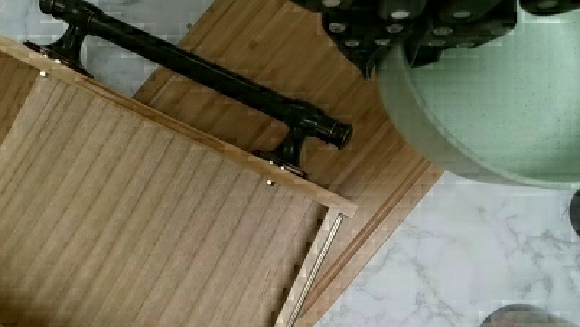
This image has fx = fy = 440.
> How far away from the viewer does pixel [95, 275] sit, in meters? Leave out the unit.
0.446
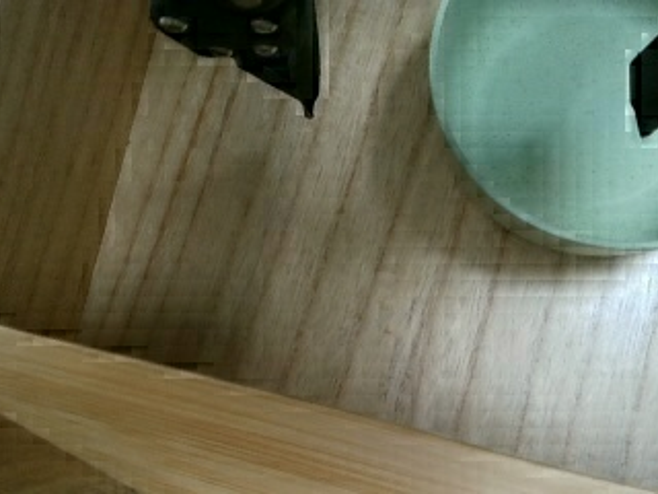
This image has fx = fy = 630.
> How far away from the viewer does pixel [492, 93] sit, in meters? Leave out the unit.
0.239
